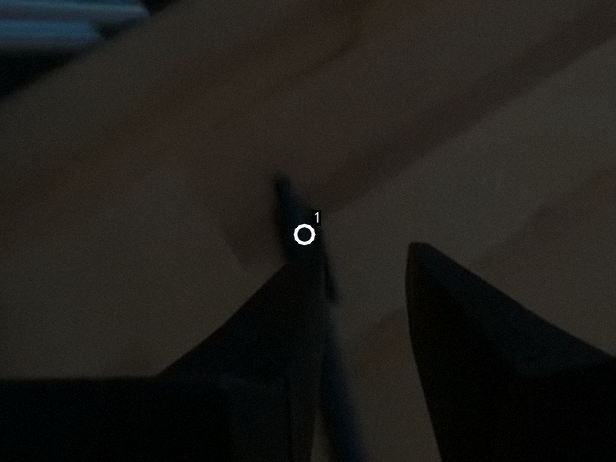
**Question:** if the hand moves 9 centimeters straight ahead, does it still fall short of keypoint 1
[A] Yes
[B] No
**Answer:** B

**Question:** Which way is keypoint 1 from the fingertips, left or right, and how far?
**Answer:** left 1.3 centimeters

